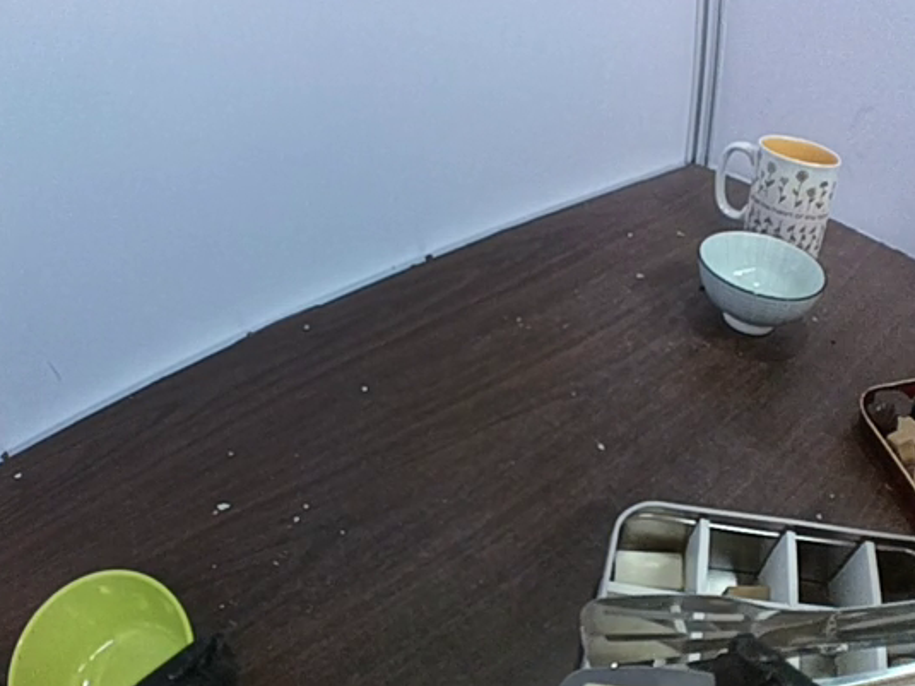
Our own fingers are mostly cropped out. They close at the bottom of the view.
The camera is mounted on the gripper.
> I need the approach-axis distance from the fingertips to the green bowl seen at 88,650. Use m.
0.095 m
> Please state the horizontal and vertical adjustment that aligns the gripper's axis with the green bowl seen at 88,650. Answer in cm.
21.3 cm left, 15.2 cm down
